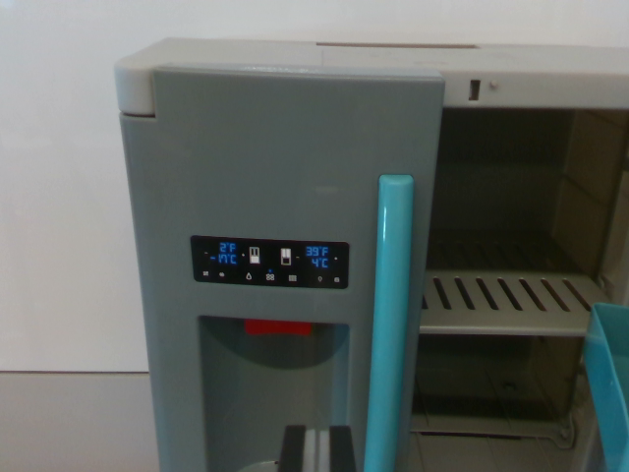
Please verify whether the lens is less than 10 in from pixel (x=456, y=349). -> no
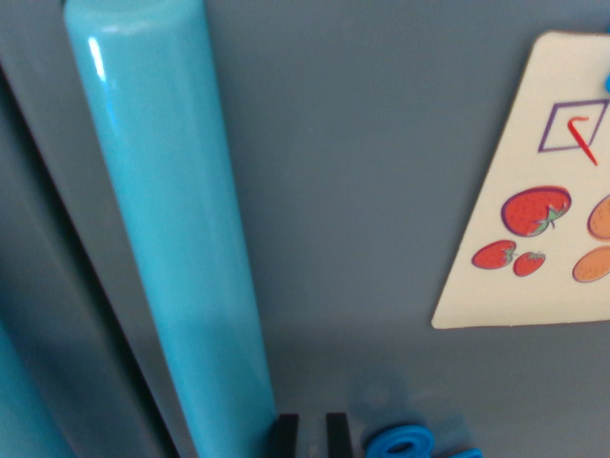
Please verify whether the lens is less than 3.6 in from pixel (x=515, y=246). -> no
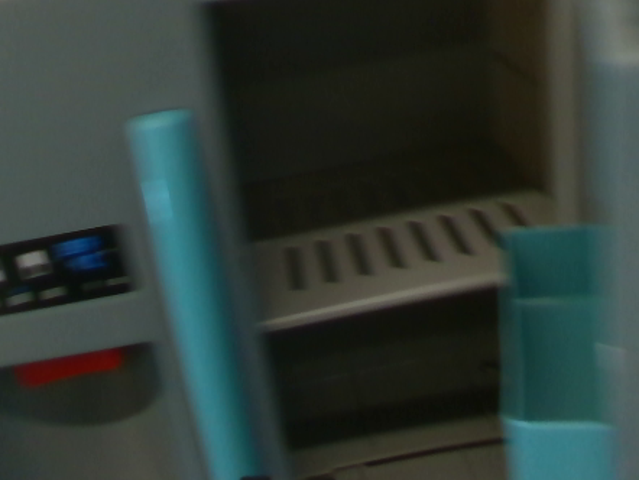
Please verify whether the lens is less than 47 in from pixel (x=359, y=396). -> yes
